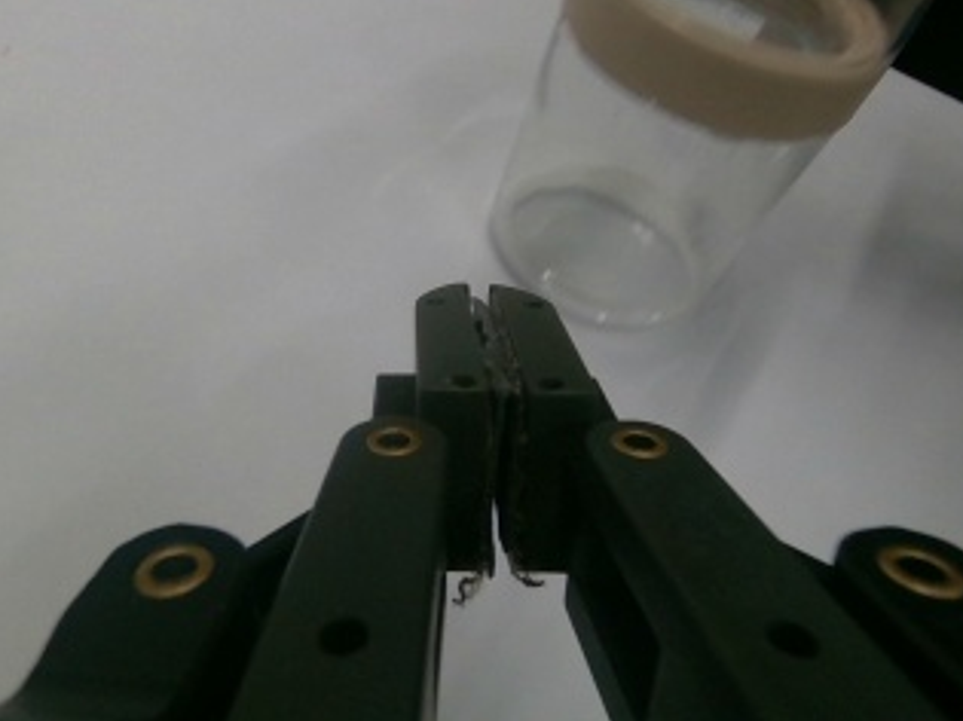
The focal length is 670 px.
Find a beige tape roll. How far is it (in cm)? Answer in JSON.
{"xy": [756, 90], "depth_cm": 14.0}
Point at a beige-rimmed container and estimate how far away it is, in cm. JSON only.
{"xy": [701, 87], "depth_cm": 14.3}
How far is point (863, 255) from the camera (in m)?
0.267
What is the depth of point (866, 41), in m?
0.160
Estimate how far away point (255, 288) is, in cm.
19.9
